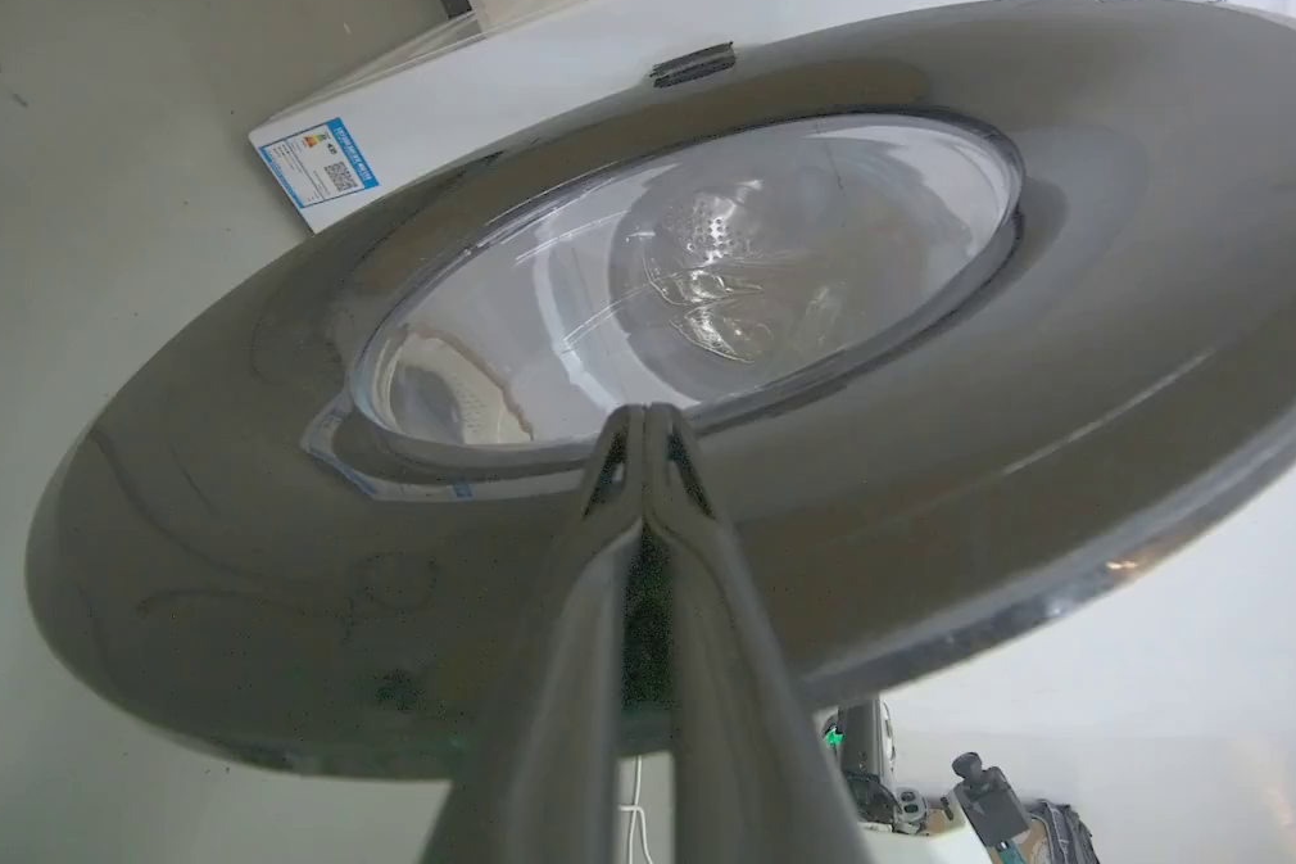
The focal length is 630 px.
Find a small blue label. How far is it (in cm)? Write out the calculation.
Location: (316, 163)
Endpoints: (305, 130), (331, 199)
Apparent size = sqrt((331 - 305)**2 + (199 - 130)**2) = 74 px
Real size ~ 6.8 cm
Distance from the camera = focal length * real size / apparent size = 630 * 6.8 / 74 = 57.9 cm
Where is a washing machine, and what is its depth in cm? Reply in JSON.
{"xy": [611, 57], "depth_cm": 48.3}
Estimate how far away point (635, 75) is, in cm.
48.5
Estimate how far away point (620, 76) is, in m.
0.489
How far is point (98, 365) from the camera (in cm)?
47.5
